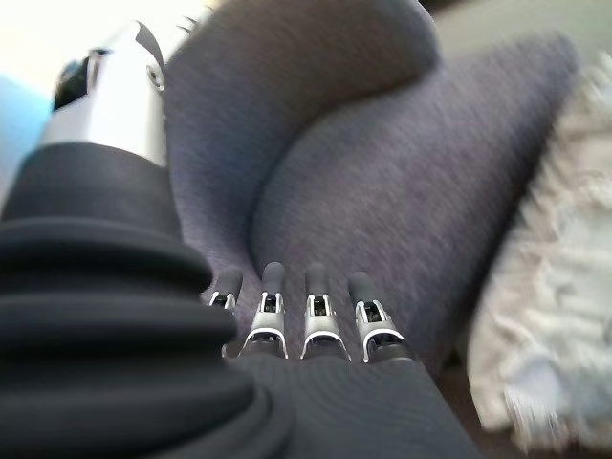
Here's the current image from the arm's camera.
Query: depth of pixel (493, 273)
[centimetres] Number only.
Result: 37.0
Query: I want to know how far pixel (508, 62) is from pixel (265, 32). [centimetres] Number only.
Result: 46.4
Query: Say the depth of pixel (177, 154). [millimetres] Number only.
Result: 790
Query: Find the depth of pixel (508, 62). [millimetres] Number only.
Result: 425
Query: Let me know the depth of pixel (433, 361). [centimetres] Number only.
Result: 39.7
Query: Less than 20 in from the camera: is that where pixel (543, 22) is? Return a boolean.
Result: false
